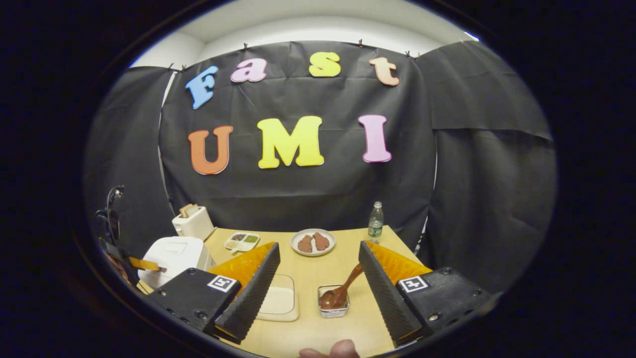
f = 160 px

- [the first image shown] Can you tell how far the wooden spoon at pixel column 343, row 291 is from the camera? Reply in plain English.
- The range from the camera to the wooden spoon at pixel column 343, row 291 is 297 mm.
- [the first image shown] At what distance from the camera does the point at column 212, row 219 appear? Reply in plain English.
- The camera sees the point at column 212, row 219 at a depth of 813 mm.
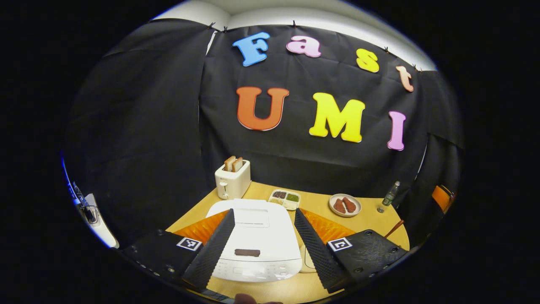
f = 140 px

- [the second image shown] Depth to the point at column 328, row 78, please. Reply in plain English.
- The camera depth at the point at column 328, row 78 is 615 mm.
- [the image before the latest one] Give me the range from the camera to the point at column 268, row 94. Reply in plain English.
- Relative to the camera, the point at column 268, row 94 sits at a depth of 765 mm.
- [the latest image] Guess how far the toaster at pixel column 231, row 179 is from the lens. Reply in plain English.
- The toaster at pixel column 231, row 179 sits 540 mm from the camera.
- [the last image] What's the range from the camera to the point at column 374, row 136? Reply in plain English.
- Along the camera's viewing axis, the point at column 374, row 136 is 637 mm out.
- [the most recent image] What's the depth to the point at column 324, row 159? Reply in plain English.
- The point at column 324, row 159 sits 741 mm from the camera.
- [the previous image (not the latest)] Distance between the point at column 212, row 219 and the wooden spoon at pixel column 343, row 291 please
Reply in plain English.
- As the crow flies, the point at column 212, row 219 to the wooden spoon at pixel column 343, row 291 is 888 mm.
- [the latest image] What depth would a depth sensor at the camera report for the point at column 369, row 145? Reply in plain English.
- Looking through the camera, the point at column 369, row 145 is about 659 mm away.
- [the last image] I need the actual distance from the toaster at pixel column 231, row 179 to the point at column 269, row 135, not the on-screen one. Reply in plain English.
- The Euclidean distance from the toaster at pixel column 231, row 179 to the point at column 269, row 135 measures 369 mm.
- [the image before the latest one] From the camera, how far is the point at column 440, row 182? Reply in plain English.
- The camera sees the point at column 440, row 182 at a depth of 800 mm.
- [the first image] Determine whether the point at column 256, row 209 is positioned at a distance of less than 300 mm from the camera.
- no
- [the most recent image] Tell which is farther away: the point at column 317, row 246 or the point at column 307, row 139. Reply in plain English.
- From the camera's viewpoint, the farther of the point at column 317, row 246 and the point at column 307, row 139 is the point at column 307, row 139.
